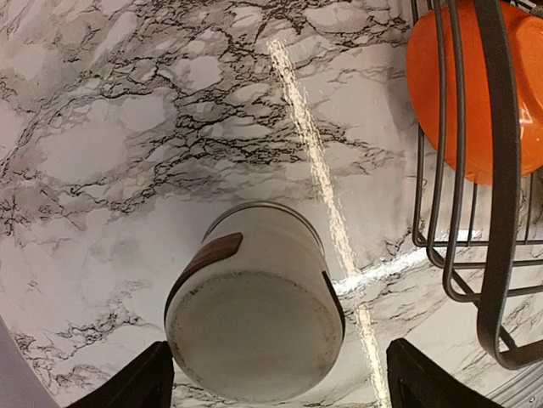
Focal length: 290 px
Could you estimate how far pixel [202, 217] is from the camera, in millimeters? It's 170 mm away.
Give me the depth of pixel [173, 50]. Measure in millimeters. 151 mm.
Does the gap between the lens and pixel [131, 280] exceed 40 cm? Nope.
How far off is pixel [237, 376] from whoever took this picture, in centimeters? The depth is 9.4 cm.
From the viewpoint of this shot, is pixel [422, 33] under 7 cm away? Nope.
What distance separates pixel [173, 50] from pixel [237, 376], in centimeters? Roughly 17.6 cm.
